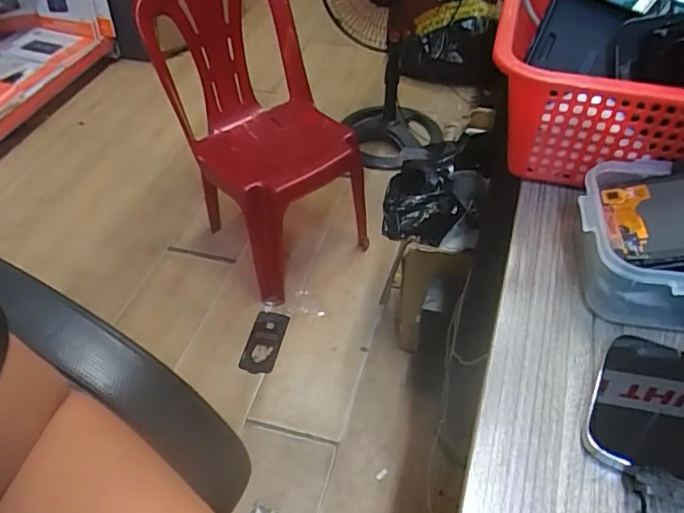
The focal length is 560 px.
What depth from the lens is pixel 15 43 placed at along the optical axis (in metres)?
2.006

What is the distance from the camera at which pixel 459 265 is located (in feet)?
3.148

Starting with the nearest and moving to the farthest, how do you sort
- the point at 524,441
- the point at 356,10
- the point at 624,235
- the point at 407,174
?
the point at 524,441 < the point at 624,235 < the point at 407,174 < the point at 356,10

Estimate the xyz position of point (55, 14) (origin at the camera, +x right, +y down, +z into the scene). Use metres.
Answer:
(-1.040, -0.880, 2.029)

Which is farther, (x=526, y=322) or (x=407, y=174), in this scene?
(x=407, y=174)

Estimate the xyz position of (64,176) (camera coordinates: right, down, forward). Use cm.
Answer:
(-82.8, -23.9, 167.2)

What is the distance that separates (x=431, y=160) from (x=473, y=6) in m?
0.751

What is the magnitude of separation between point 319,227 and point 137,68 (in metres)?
0.895

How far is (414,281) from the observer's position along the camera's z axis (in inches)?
39.99

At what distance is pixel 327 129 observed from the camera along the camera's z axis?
1.202 meters

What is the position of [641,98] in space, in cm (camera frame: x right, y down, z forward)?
(16.7, -8.8, 31.2)

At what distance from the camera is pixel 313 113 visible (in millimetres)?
1269

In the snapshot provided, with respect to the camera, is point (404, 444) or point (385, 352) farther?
point (385, 352)

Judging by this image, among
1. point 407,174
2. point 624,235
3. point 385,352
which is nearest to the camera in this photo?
point 624,235

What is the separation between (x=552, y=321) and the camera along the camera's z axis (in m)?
0.319

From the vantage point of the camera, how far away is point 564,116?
0.343 m

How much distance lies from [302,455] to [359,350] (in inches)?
9.97

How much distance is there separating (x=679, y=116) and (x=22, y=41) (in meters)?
2.297

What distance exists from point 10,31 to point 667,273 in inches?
94.48

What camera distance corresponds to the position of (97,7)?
202.6 cm

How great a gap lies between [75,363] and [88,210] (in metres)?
1.344

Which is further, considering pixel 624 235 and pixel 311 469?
pixel 311 469

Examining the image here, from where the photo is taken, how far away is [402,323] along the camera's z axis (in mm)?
1134
